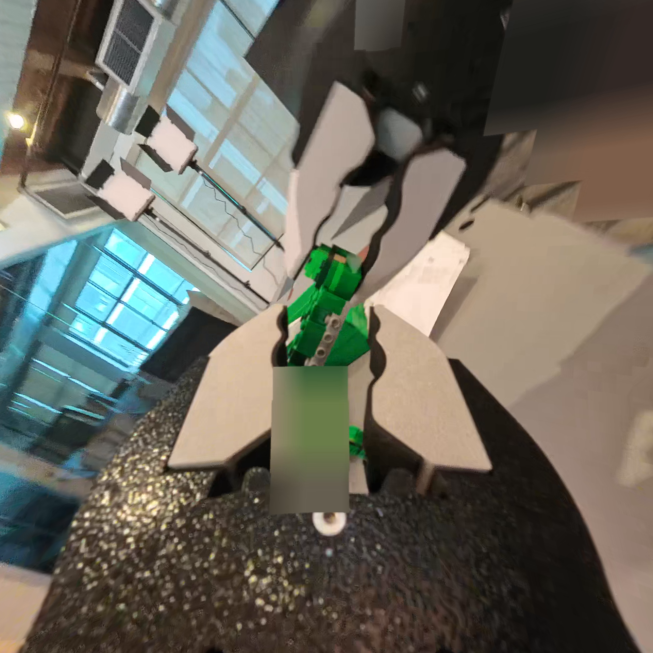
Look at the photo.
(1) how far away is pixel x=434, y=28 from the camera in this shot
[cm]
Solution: 11.6
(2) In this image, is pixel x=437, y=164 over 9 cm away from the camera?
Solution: Yes.
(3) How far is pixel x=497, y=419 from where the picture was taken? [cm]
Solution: 7.2
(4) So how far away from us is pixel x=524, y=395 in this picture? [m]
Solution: 0.284
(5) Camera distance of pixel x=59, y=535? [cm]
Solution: 262.3
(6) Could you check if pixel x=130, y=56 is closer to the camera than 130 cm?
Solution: No.
